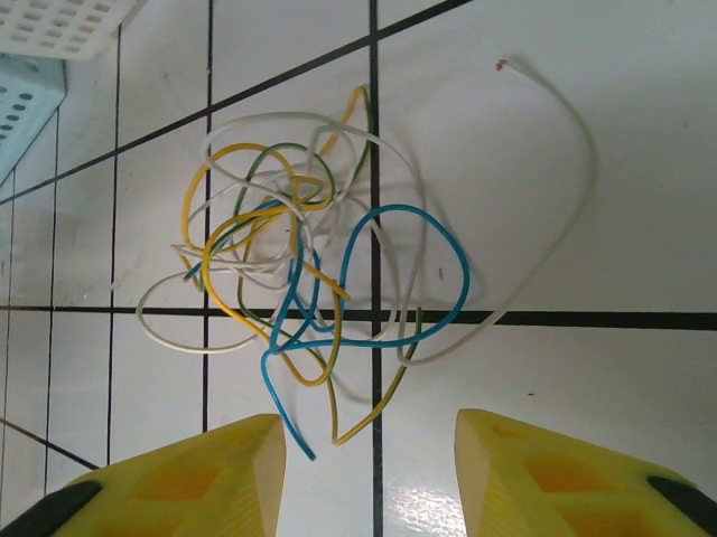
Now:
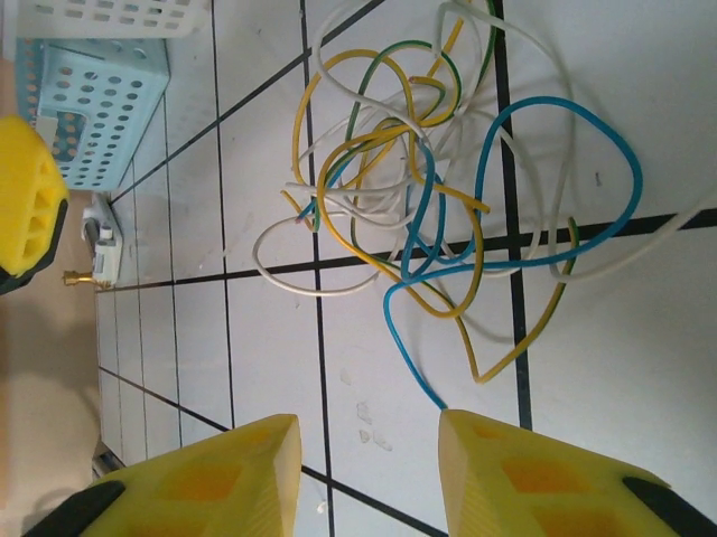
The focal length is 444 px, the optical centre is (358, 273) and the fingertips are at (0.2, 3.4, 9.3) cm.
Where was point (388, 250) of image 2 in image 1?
[271, 308]
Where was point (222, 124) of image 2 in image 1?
[120, 156]
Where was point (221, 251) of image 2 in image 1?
[109, 283]
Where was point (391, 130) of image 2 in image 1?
[276, 209]
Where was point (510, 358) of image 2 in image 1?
[366, 421]
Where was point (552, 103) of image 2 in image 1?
[409, 210]
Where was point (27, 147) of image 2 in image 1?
out of view
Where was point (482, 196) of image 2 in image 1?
[345, 284]
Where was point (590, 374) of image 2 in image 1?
[429, 435]
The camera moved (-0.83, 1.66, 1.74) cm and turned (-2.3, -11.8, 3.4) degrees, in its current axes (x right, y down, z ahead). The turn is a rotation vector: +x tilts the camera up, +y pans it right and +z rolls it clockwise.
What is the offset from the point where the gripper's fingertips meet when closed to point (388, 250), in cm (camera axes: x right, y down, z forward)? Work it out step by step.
Same point in image 1: (271, 308)
Lens distortion: small
Corrected for the turn = (271, 308) rotated by (2.3, 11.8, -3.4) degrees = (365, 292)
Parallax in y = 292 - 250 = 42 px
Pixels from centre = 292 - 273 = 19 px
Depth = (focal length * move down - pixels from centre * move ahead) / parallax = (444 * 1.66 - 19 * 1.74) / 42 = (737.04 - 33.06) / 42 = 703.98 / 42 = 16.8 cm
Right of the camera = (x - centre x) * depth / focal length = (388 - 358) * 16.8 / 444 = 1.1 cm
Down from the camera = (y - centre y) * depth / focal length = (250 - 273) * 16.8 / 444 = -0.9 cm
Offset = (right, down, depth) - fingertips = (1.1, -0.9, 16.8) - (0.2, 3.4, 9.3) = (0.9, -4.3, 7.5) cm
Between the fingers? no
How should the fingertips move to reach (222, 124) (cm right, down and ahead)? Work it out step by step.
Same point in image 1: (120, 156)
Lens distortion: small
Corrected for the turn = (120, 156) rotated by (2.3, 11.8, -3.4) degrees = (219, 158)
Parallax in y = 158 - 124 = 34 px
Pixels from centre = 158 - 273 = -115 px
Depth = (focal length * move down - pixels from centre * move ahead) / parallax = (444 * 1.66 - (-115) * 1.74) / 34 = (737.04 - (-200.1)) / 34 = 937.14 / 34 = 27.6 cm
Right of the camera = (x - centre x) * depth / focal length = (222 - 358) * 27.6 / 444 = -8.5 cm
Down from the camera = (y - centre y) * depth / focal length = (124 - 273) * 27.6 / 444 = -9.3 cm
Offset = (right, down, depth) - fingertips = (-8.5, -9.3, 27.6) - (0.2, 3.4, 9.3) = (-8.7, -12.7, 18.3) cm
Between the fingers? no
